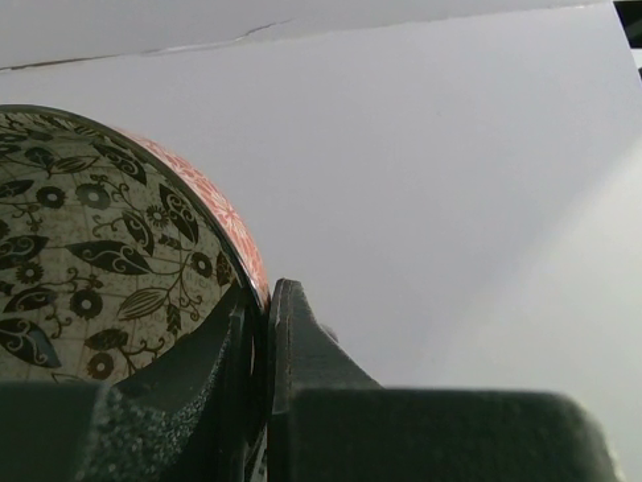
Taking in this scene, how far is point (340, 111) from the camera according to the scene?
25.27 inches

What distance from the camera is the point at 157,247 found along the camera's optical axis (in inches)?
6.49

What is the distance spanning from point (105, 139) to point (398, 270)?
523 millimetres

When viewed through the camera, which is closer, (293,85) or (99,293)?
(99,293)

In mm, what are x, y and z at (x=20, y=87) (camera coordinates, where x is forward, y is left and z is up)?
(561, 342, 174)

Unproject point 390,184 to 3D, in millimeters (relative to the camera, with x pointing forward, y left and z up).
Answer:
(648, -85, 71)

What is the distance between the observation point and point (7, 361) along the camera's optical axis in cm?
16.4

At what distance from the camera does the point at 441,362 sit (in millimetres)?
644

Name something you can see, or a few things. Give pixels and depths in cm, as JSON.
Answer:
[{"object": "red bowl", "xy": [60, 248], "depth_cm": 16.7}]

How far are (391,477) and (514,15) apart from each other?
79.0 cm

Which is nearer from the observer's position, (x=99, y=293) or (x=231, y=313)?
(x=231, y=313)

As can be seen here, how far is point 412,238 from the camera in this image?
0.649m

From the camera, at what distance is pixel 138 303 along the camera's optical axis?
0.170m

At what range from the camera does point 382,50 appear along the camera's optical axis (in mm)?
659

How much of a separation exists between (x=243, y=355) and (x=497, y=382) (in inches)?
24.86

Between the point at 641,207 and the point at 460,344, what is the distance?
12.65 inches

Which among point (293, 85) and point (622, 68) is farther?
point (622, 68)

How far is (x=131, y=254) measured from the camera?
168 mm
